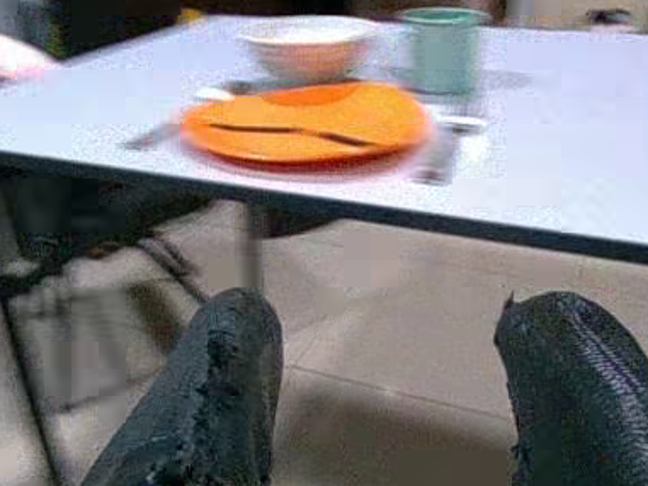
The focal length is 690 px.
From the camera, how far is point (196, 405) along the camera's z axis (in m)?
0.068

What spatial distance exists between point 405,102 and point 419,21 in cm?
12.2

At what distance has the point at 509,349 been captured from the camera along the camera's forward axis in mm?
91

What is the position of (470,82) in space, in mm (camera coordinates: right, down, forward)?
(156, -170, 734)

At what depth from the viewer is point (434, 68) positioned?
2.352 ft

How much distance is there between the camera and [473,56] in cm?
72.7

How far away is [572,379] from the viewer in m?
0.075

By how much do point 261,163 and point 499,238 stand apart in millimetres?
200

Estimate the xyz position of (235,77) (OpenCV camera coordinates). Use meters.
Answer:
(-0.104, -0.194, 0.820)

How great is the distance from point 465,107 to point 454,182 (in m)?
0.188

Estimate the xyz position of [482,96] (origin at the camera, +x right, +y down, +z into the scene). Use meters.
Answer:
(0.165, -0.153, 0.720)

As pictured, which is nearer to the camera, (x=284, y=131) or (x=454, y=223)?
(x=454, y=223)

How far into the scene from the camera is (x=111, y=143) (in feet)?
2.079

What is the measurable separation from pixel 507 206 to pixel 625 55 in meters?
0.492

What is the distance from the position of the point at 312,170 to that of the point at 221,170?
7.3 centimetres

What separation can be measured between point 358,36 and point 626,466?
70.1 cm

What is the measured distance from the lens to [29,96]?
828mm

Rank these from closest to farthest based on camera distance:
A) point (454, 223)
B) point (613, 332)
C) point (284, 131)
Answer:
point (613, 332) < point (454, 223) < point (284, 131)

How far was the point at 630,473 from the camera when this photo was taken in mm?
62

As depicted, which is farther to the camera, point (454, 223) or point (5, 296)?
point (5, 296)

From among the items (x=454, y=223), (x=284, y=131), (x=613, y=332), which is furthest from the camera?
(x=284, y=131)

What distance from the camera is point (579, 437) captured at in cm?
7.1

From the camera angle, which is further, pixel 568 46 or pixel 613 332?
pixel 568 46
